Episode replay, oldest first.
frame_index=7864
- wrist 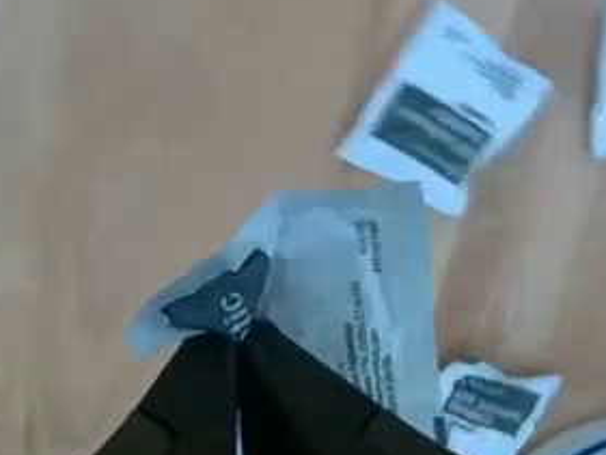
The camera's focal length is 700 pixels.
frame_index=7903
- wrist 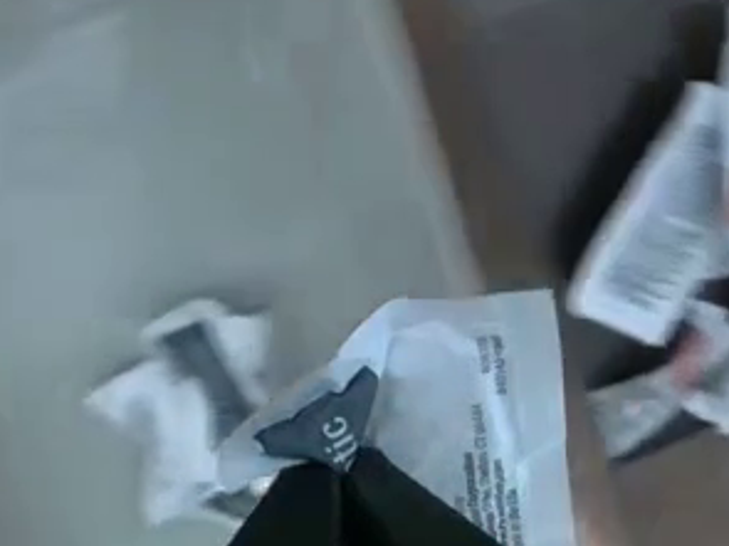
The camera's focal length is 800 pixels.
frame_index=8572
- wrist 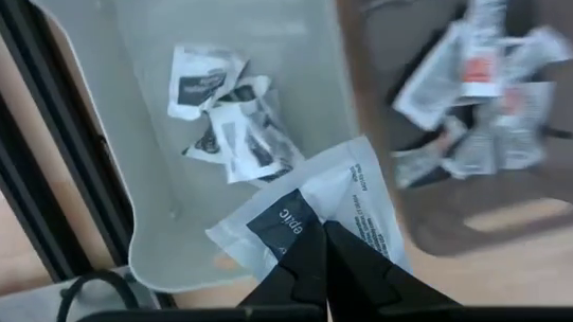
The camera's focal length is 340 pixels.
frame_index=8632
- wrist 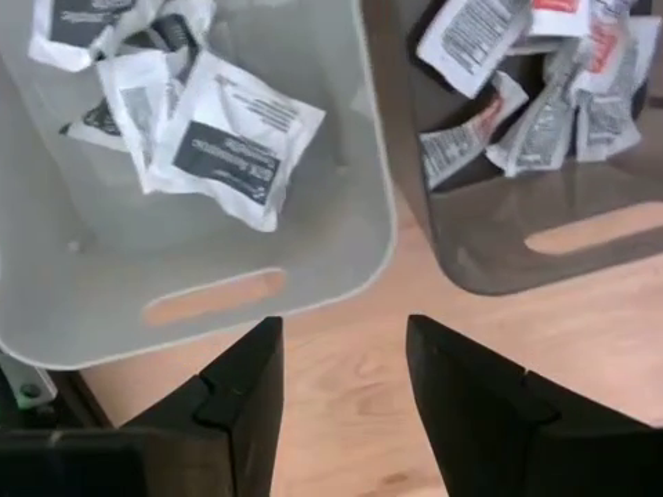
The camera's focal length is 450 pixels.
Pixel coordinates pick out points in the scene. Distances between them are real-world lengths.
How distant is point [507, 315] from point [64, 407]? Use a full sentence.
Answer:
The distance of point [64, 407] from point [507, 315] is about 9.7 inches.
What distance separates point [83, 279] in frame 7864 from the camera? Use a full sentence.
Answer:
The depth at point [83, 279] in frame 7864 is 8.6 inches.
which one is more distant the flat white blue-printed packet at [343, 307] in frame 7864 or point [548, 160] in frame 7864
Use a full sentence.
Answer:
Out of the flat white blue-printed packet at [343, 307] in frame 7864 and point [548, 160] in frame 7864, the one further from the camera is point [548, 160] in frame 7864.
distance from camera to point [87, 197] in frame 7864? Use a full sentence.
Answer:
Relative to the camera, point [87, 197] in frame 7864 sits at a depth of 8.3 inches.
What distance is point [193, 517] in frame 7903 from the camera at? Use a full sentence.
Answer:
Seen from the camera, point [193, 517] in frame 7903 lies at a depth of 9.0 inches.
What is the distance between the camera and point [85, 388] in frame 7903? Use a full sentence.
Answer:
The range from the camera to point [85, 388] in frame 7903 is 8.3 inches.
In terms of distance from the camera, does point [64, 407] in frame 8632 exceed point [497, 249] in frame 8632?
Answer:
Yes
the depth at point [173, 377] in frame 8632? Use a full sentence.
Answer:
The camera is separated from point [173, 377] in frame 8632 by 9.9 inches.
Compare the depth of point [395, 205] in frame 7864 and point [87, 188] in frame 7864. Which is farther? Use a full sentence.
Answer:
Of the pair point [395, 205] in frame 7864 and point [87, 188] in frame 7864, the one farther out is point [87, 188] in frame 7864.
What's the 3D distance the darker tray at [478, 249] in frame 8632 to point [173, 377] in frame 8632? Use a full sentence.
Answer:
The darker tray at [478, 249] in frame 8632 and point [173, 377] in frame 8632 sit about 7.1 inches from each other.
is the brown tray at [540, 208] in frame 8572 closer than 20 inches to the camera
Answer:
Yes
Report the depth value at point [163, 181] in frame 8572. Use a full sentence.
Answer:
Seen from the camera, point [163, 181] in frame 8572 lies at a depth of 10.0 inches.
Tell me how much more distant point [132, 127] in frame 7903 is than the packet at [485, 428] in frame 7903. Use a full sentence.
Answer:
Measured from the camera, point [132, 127] in frame 7903 sits behind the packet at [485, 428] in frame 7903 by 3.4 inches.
